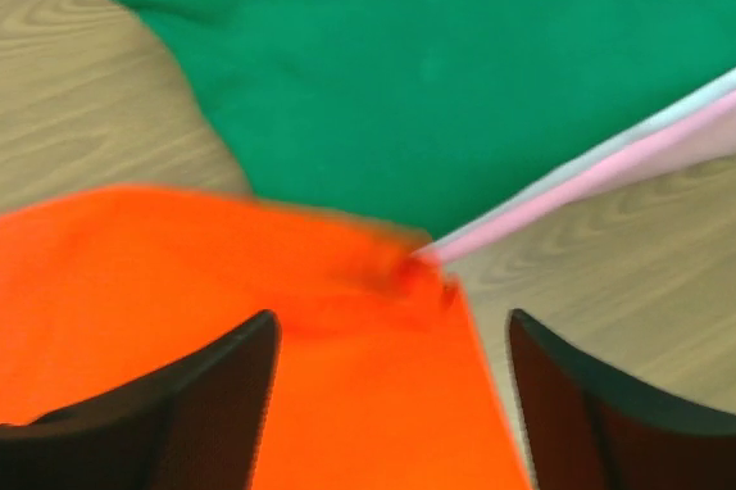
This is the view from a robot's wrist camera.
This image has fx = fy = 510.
The left-right offset of the orange cloth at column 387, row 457 with respect to the end effector is 0.6 centimeters to the left.
The approach-axis offset between the TCP and the orange cloth is 0.9 centimeters.
